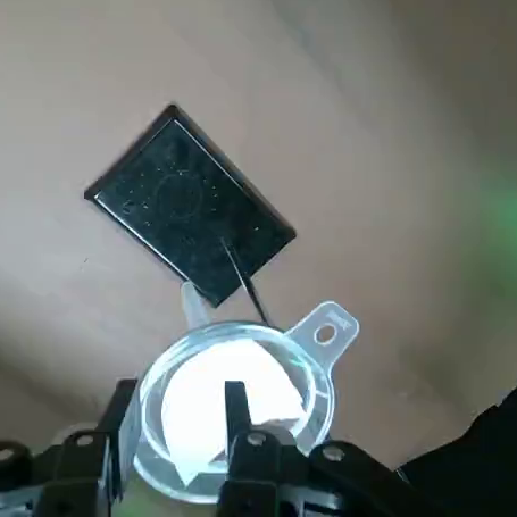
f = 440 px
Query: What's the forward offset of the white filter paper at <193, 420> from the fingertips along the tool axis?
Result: Approximately 20 mm
